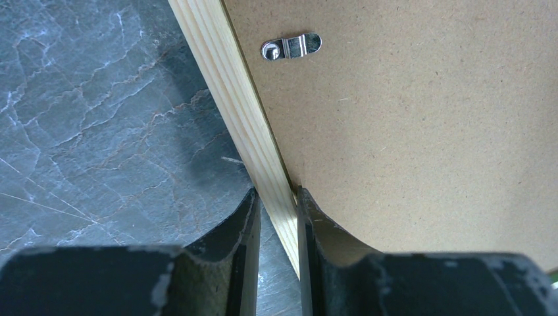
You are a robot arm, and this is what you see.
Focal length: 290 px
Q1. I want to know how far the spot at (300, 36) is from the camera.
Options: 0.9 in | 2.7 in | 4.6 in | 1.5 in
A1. 4.6 in

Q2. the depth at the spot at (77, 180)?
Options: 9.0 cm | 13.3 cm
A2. 13.3 cm

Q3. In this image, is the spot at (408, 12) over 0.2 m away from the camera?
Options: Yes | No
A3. No

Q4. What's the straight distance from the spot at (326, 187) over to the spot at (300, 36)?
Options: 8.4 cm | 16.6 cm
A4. 8.4 cm

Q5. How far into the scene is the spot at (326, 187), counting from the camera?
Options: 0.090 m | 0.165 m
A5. 0.165 m

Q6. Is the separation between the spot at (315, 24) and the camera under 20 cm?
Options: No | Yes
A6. Yes

